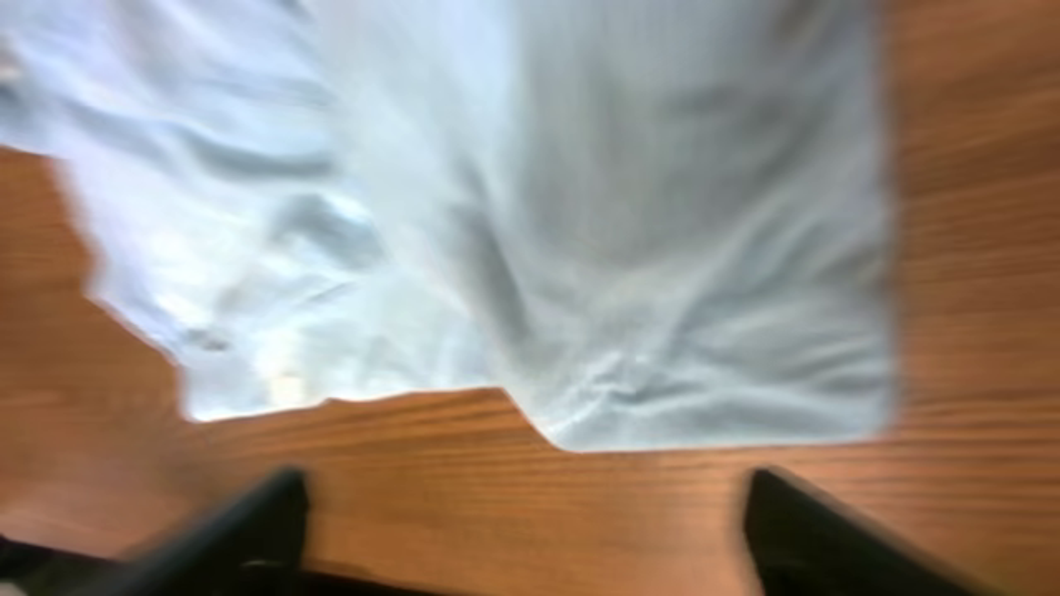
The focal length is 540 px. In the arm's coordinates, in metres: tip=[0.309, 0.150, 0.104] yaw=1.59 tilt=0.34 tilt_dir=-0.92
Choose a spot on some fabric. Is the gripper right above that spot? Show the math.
Fabric: pixel (539, 197)
Where the gripper would land: (620, 207)
Gap right in the image ≈ -0.029 m
Gap up in the image ≈ -0.001 m
Image right, in the arm's axes = (cos(yaw), sin(yaw)) = (cos(1.59), sin(1.59)) = (-0.019, 1.000)
Image up, in the arm's axes = (-sin(yaw), cos(yaw)) = (-1.000, -0.019)
Move = gap right · image right + gap up · image up = -0.029 · (-0.019, 1.000) + (-0.001) · (-1.000, -0.019) = (0.002, -0.029) m
Target = tip + move = (0.309, 0.150) + (0.002, -0.029) = (0.311, 0.121) m
Length of the move = √(0.002² + (-0.029)²) = 0.029 m
Lined up (within 0.02 m)? 0.029 ≥ 0.02, so no
